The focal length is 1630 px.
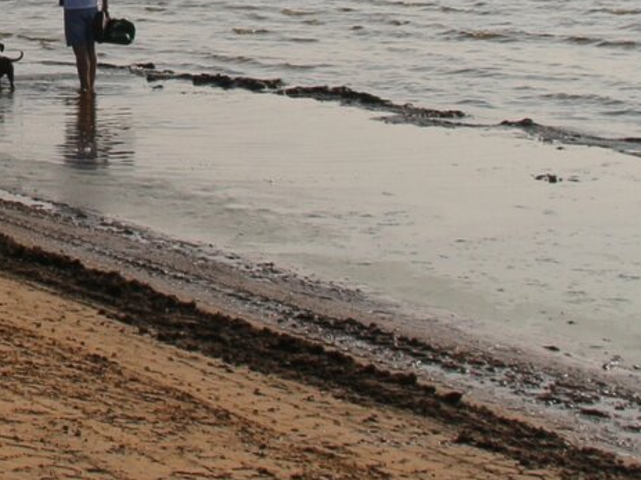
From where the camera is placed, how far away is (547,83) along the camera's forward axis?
18914 mm

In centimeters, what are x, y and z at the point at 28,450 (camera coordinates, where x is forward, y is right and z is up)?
(541, -96, -69)

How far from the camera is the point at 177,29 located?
26.1 m

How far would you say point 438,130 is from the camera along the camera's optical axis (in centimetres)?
1483

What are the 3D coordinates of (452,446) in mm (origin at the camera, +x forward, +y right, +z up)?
(5924, 472, -740)

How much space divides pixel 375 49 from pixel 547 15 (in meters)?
6.84

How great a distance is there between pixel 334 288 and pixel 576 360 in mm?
1661

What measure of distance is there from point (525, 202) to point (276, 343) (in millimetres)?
4383

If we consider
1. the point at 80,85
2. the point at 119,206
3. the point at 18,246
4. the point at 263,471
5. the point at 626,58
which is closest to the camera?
the point at 263,471

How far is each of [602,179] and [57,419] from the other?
7.27 metres

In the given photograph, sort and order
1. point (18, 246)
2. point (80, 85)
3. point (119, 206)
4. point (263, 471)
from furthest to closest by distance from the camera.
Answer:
point (80, 85) > point (119, 206) > point (18, 246) > point (263, 471)

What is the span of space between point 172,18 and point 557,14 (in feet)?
22.6

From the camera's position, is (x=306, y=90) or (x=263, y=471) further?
(x=306, y=90)

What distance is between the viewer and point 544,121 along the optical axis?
51.6 ft

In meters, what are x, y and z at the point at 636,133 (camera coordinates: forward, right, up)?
(14.95, 2.89, 0.98)

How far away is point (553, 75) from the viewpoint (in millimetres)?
19768

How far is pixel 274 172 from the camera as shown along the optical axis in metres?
12.2

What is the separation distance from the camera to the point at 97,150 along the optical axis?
13.2 m

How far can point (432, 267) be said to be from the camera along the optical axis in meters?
9.19

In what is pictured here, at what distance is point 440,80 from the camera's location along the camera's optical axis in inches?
749

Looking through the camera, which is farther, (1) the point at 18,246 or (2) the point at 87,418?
(1) the point at 18,246

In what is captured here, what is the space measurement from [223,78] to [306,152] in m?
5.55
